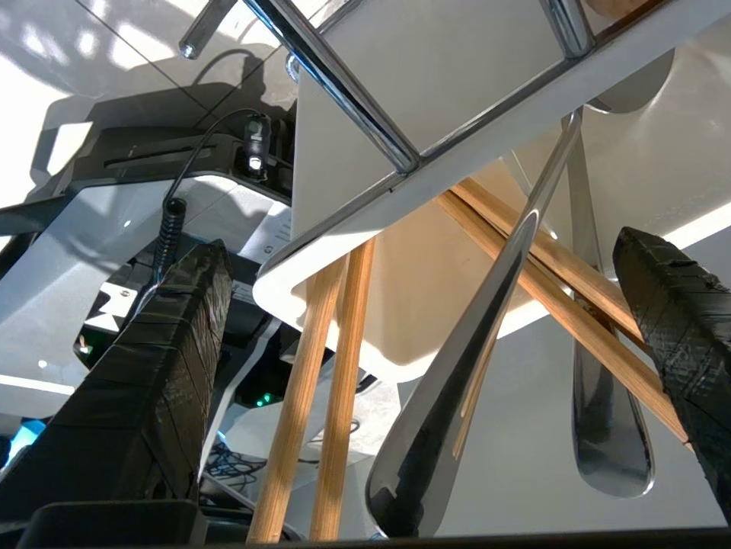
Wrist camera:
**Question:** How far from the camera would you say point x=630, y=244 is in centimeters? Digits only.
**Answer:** 9.2

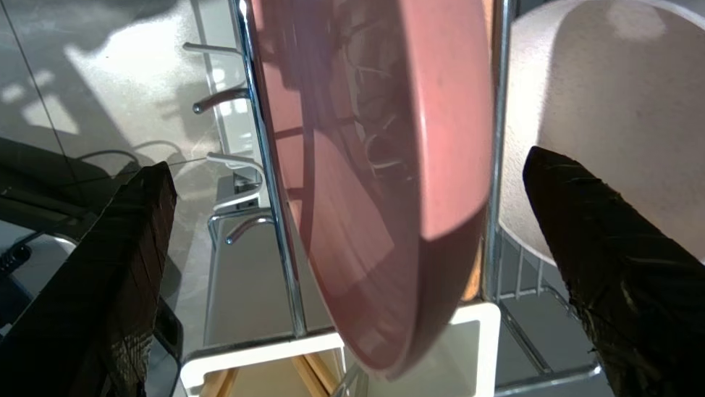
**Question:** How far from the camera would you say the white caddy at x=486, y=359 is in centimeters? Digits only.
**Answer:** 25.8

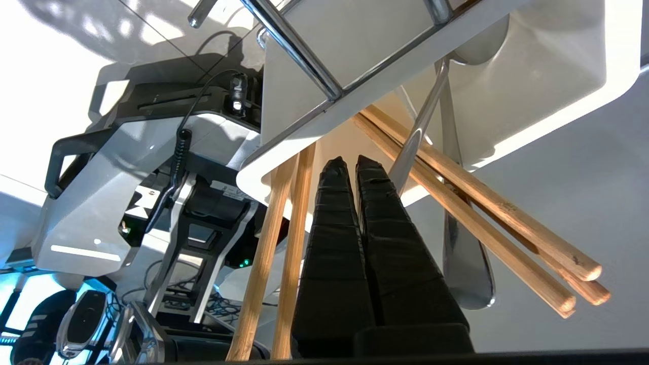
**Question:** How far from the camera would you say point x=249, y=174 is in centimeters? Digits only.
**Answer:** 14.8

